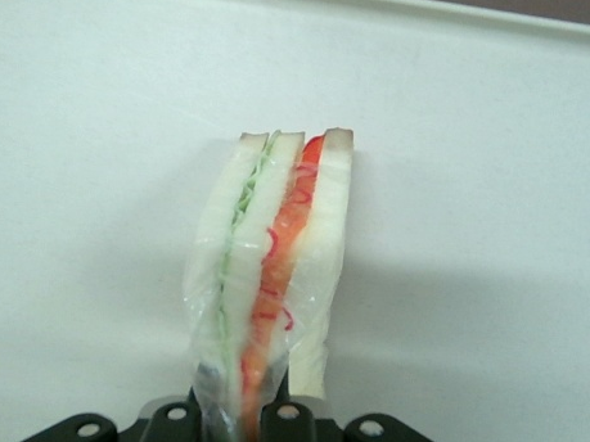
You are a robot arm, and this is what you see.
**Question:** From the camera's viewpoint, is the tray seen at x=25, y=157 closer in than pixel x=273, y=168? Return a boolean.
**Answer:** False

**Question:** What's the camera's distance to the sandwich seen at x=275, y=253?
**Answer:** 14.7 centimeters.

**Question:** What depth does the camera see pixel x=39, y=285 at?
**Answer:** 22.6 centimeters.

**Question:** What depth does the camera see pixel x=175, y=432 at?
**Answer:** 11.0 centimeters.

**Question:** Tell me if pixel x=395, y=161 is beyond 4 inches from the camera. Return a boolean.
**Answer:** True

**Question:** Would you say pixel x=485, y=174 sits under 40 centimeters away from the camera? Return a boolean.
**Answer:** True

